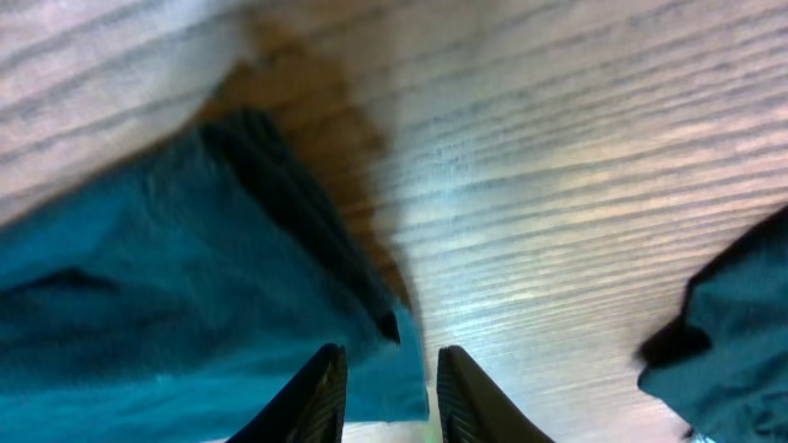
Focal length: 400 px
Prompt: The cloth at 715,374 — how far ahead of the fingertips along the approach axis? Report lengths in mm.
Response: 73

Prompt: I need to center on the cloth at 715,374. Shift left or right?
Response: right

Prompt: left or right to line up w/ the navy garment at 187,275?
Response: left

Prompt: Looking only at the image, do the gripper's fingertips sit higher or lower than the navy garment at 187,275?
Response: lower

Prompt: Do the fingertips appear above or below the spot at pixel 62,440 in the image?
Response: above

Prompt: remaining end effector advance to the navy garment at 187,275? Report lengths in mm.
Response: 42

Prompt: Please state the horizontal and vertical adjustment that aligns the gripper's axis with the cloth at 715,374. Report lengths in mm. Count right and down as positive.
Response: 158, 78

